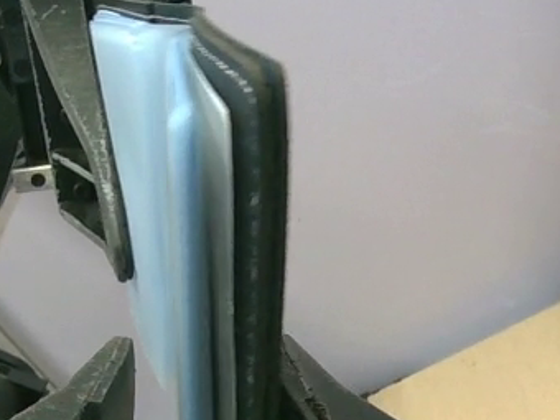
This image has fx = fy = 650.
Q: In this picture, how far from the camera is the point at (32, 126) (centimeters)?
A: 25.3 cm.
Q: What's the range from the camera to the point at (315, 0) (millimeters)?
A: 639 mm.
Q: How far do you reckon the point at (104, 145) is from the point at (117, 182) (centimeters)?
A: 1.4 cm.
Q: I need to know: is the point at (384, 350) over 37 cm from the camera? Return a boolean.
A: True
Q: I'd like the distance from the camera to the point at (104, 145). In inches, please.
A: 8.0 in.
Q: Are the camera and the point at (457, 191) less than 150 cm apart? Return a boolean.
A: True
